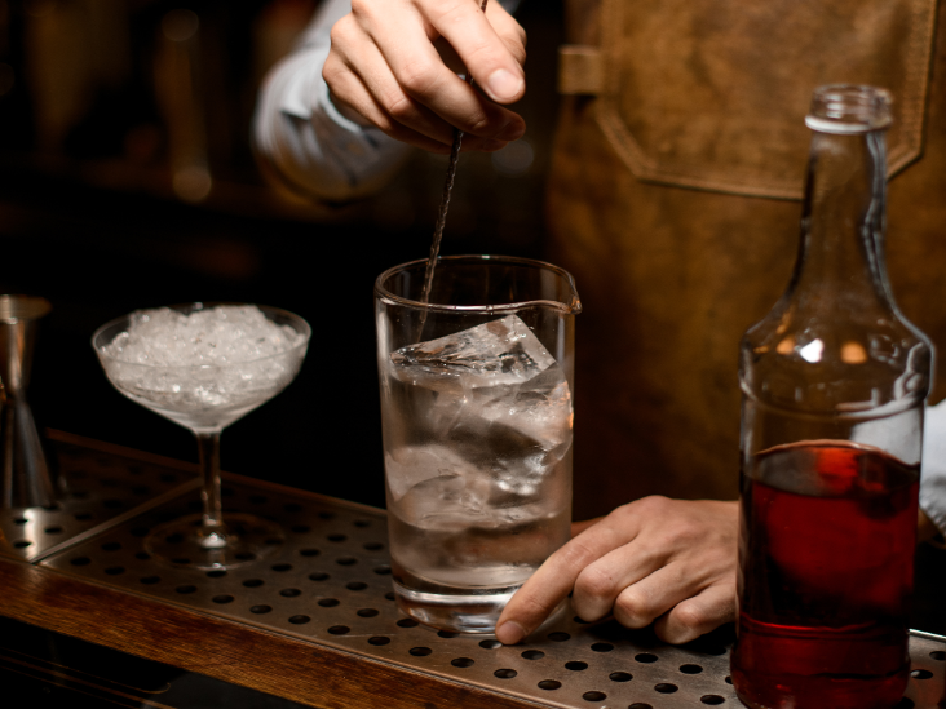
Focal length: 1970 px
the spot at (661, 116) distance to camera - 128 cm
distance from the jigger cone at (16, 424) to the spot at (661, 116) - 47 cm
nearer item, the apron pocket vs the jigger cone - the jigger cone
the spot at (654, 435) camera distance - 133 cm
